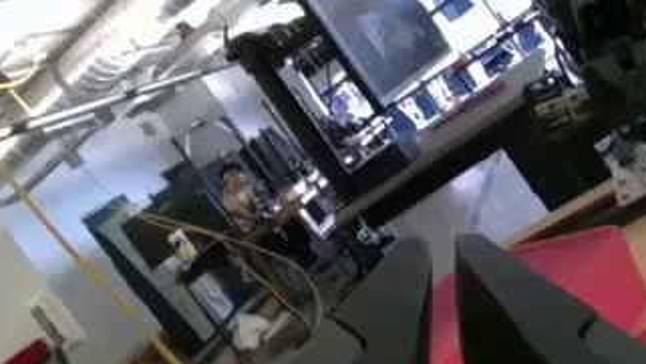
Find out if pixel x=111, y=254 is farther than 1000cm from the camera Answer: No
Find out if pixel x=123, y=115 is farther than 1400cm from the camera Answer: No
Find out if pixel x=117, y=188 is farther than 1000cm from the camera Answer: No
Find out if pixel x=632, y=105 is farther than 40cm from the camera Answer: Yes
